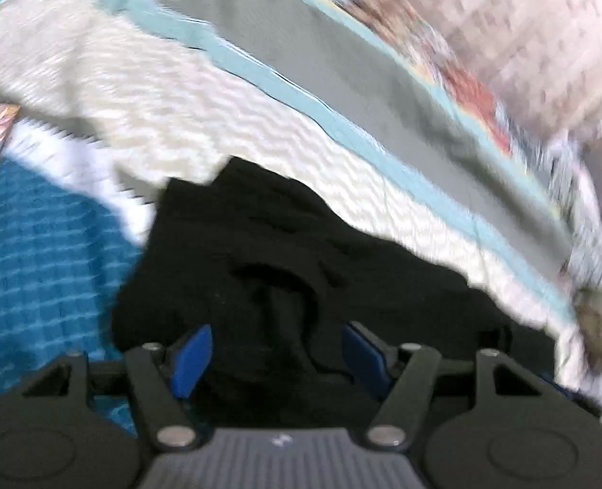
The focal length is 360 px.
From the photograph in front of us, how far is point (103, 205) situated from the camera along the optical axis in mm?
213

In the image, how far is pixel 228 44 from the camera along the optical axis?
487 millimetres

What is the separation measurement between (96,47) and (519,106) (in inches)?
63.39

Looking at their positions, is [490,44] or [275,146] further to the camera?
[490,44]

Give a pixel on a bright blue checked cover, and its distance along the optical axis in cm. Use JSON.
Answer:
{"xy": [9, 263], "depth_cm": 16.2}

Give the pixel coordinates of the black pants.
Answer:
(320, 263)

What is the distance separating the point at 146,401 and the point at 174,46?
482 millimetres

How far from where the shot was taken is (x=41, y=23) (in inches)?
11.52

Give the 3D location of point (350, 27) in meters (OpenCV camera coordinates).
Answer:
(0.107, -0.439, 0.627)

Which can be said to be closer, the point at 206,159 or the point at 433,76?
the point at 206,159

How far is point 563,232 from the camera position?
0.822 m

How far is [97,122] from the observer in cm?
25.2

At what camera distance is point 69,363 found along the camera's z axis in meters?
0.078

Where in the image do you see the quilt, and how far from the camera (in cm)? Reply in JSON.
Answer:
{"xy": [158, 109], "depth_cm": 31.4}

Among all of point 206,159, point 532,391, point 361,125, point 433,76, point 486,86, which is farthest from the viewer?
point 486,86

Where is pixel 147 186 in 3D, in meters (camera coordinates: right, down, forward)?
(-0.116, -0.045, 0.253)

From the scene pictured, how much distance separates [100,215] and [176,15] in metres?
0.428

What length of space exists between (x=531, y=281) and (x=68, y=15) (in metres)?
0.943

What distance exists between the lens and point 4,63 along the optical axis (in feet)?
0.766

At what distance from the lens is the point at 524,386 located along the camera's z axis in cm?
7.3
